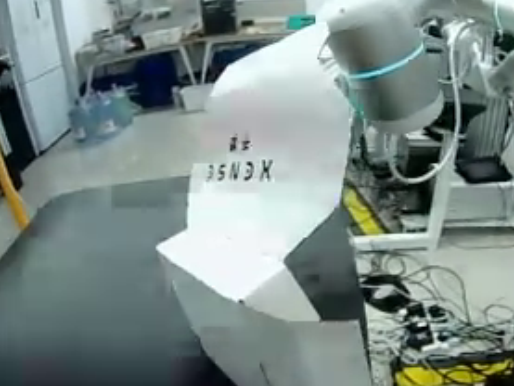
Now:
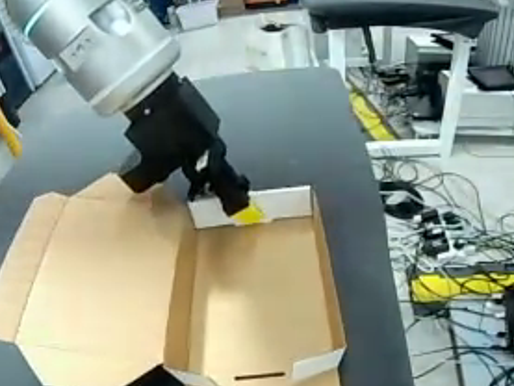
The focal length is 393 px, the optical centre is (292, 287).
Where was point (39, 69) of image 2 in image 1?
[46, 134]
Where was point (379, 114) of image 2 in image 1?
[369, 207]
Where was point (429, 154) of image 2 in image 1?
[417, 248]
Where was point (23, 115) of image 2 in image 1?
[26, 179]
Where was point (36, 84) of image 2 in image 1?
[41, 149]
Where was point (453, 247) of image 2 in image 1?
[437, 340]
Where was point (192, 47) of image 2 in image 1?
[193, 130]
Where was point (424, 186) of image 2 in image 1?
[410, 280]
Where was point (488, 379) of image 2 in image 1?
out of view
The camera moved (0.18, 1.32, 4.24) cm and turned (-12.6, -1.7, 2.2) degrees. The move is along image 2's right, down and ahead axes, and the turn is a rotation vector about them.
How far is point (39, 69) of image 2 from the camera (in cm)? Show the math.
Match in image 1: (46, 134)
Lens distortion: too large to triangulate
Estimated depth: about 293.9 cm
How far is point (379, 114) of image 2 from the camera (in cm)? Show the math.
Match in image 1: (369, 207)
Lens distortion: too large to triangulate
Estimated depth: about 185.1 cm
